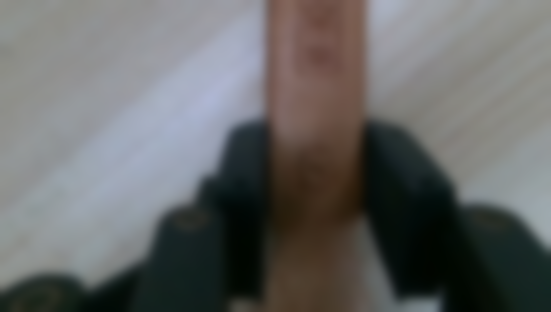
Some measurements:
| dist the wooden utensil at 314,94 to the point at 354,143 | 1.4 centimeters |
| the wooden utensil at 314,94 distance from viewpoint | 8.9 centimeters |
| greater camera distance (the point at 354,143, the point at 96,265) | the point at 96,265 |
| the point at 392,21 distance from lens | 11.0 centimeters |
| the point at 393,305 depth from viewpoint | 11.3 centimeters |
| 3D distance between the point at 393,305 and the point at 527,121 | 6.2 centimeters |
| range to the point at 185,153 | 11.3 centimeters |
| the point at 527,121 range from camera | 11.2 centimeters |
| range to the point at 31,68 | 11.2 centimeters |
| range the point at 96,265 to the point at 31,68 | 5.8 centimeters |
